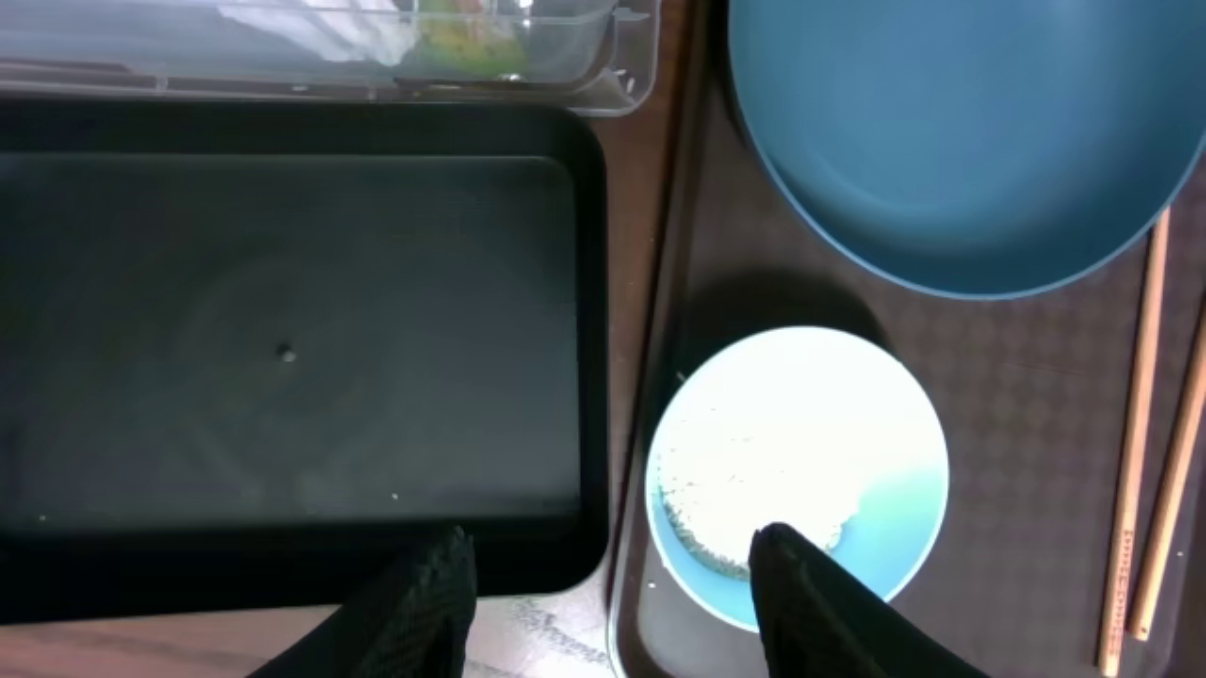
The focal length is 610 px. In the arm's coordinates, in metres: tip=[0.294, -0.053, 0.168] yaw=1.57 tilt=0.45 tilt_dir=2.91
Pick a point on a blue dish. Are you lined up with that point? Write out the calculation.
Blue dish: pixel (977, 130)
Spot straight below the gripper: (559, 409)
Gap right in the picture ≈ 0.191 m
Gap up in the picture ≈ 0.130 m
Picture right, in the arm's axes = (cos(yaw), sin(yaw)) = (cos(1.57), sin(1.57)) = (0.001, 1.000)
Picture up, in the arm's axes = (-sin(yaw), cos(yaw)) = (-1.000, 0.001)
Move = gap right * picture right + gap up * picture up = 0.191 * (0.001, 1.000) + 0.130 * (-1.000, 0.001) = (-0.130, 0.191) m
Goal = tip + move = (0.294, -0.053) + (-0.130, 0.191) = (0.164, 0.138) m
Length of the move = sqrt((-0.130)^2 + 0.191^2) = 0.231 m
Lined up (within 0.02 m)? 0.231 >= 0.02, so no
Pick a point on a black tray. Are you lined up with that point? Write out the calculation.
Black tray: pixel (304, 275)
Spot straight below the gripper: (559, 409)
Gap right in the picture ≈ -0.109 m
Gap up in the picture ≈ 0.056 m
Picture right, in the arm's axes = (cos(yaw), sin(yaw)) = (cos(1.57), sin(1.57)) = (0.001, 1.000)
Picture up, in the arm's axes = (-sin(yaw), cos(yaw)) = (-1.000, 0.001)
Move = gap right * picture right + gap up * picture up = -0.109 * (0.001, 1.000) + 0.056 * (-1.000, 0.001) = (-0.056, -0.109) m
Goal = tip + move = (0.294, -0.053) + (-0.056, -0.109) = (0.238, -0.162) m
Length of the move = sqrt((-0.056)^2 + (-0.109)^2) = 0.123 m
Lined up (within 0.02 m)? 0.123 >= 0.02, so no
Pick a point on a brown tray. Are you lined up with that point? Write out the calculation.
Brown tray: pixel (1020, 364)
Spot straight below the gripper: (559, 409)
Gap right in the picture ≈ 0.220 m
Gap up in the picture ≈ 0.021 m
Picture right, in the arm's axes = (cos(yaw), sin(yaw)) = (cos(1.57), sin(1.57)) = (0.001, 1.000)
Picture up, in the arm's axes = (-sin(yaw), cos(yaw)) = (-1.000, 0.001)
Move = gap right * picture right + gap up * picture up = 0.220 * (0.001, 1.000) + 0.021 * (-1.000, 0.001) = (-0.021, 0.220) m
Goal = tip + move = (0.294, -0.053) + (-0.021, 0.220) = (0.273, 0.167) m
Length of the move = sqrt((-0.021)^2 + 0.220^2) = 0.221 m
Lined up (within 0.02 m)? 0.221 >= 0.02, so no
